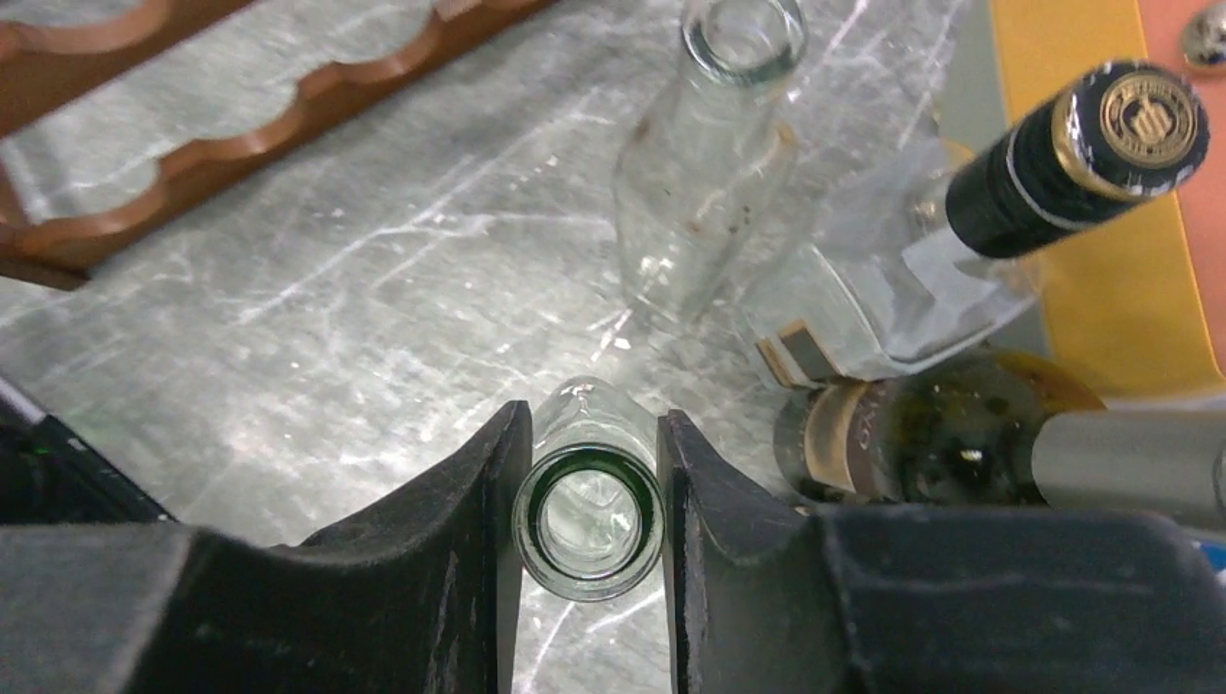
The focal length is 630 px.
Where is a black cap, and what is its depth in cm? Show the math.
Pixel: (1109, 145)
Endpoints: (1045, 103), (1104, 220)
Size in pixels = √((1104 - 1045)² + (220 - 103)²) = 131 px
True size ≈ 2.7 cm
Distance = focal length × true size / size in pixels = 630 × 2.7 / 131 = 13.0 cm
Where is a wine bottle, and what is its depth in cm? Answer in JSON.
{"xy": [985, 430], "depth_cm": 18.5}
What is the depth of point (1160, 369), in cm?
23.7
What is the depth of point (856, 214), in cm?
20.3
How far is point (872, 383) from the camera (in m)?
0.24
